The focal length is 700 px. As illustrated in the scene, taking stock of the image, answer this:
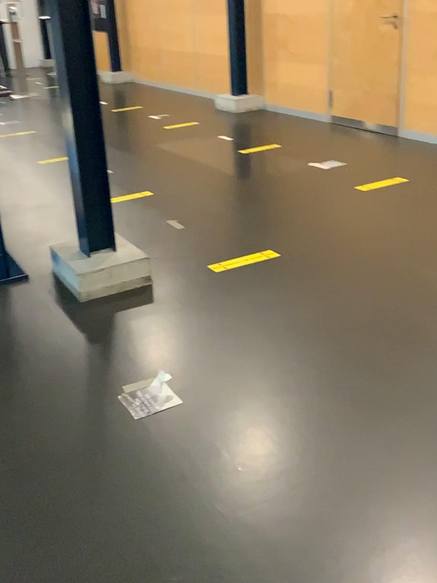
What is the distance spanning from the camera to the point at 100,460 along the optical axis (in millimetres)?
2265

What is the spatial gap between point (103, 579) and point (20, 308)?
1794mm

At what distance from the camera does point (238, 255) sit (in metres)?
3.79

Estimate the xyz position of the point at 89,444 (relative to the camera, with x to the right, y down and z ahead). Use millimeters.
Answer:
(-425, 501, 2345)

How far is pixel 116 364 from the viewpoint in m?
2.83

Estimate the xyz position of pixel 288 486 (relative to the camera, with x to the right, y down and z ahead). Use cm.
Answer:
(20, 57, 211)

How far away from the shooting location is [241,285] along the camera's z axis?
347 centimetres

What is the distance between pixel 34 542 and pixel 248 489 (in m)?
0.62

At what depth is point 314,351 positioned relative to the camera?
284 cm

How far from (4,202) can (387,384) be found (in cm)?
327

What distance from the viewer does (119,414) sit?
250cm

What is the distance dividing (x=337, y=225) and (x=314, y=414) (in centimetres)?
196

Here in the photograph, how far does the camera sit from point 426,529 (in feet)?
6.32

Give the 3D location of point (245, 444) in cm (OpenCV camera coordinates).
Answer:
(8, 49, 231)

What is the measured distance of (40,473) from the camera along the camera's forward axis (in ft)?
7.26

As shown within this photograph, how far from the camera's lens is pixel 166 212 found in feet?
15.0
